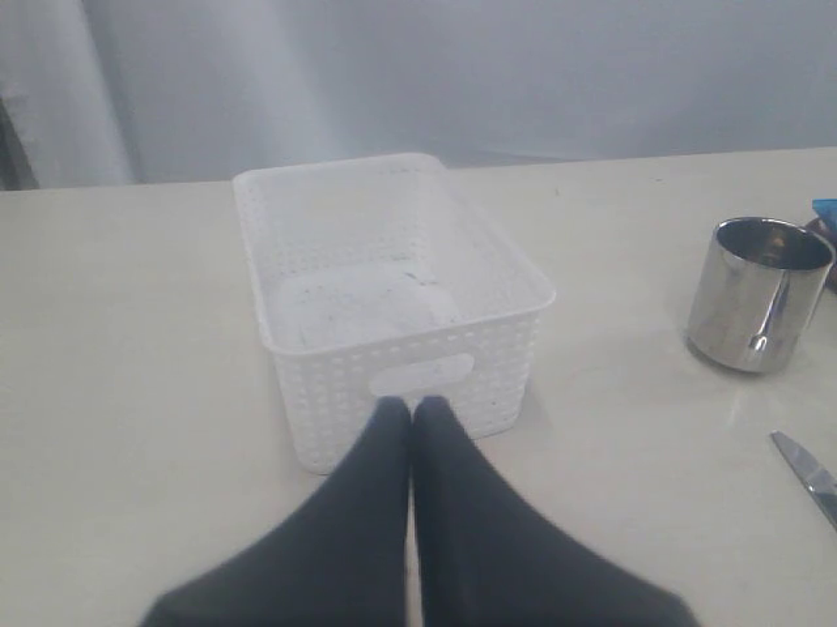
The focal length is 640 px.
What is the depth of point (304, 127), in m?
0.818
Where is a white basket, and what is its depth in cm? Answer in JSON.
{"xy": [391, 295], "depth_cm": 48.2}
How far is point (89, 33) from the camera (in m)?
0.716
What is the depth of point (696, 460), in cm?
35.1
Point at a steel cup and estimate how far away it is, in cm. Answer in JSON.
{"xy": [759, 295], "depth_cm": 37.2}
